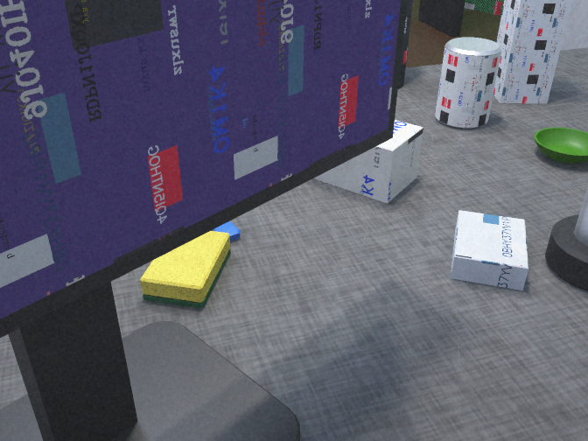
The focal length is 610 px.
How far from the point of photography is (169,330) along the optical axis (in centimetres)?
49.2

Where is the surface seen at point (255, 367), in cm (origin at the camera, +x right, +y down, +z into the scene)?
(-3.0, 11.4, 47.3)

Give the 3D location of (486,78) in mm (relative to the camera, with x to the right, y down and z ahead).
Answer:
(255, -189, 813)

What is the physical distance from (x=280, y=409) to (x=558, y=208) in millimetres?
419

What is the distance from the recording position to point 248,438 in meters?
0.405

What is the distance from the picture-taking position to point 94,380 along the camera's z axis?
1.215 feet

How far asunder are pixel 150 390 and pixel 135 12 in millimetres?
271

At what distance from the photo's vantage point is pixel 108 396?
0.384 meters

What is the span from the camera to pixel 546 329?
0.513 meters

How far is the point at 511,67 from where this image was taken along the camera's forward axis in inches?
35.66

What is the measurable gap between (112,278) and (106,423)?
0.116m

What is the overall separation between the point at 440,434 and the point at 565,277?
22.5cm

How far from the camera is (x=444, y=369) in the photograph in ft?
1.552

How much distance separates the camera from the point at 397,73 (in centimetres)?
46.9

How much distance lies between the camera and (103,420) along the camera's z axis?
15.35 inches

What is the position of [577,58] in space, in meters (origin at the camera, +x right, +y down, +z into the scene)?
(0.520, -0.298, 1.127)

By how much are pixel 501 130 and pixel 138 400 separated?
2.079 feet

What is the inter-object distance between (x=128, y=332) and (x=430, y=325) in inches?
9.97
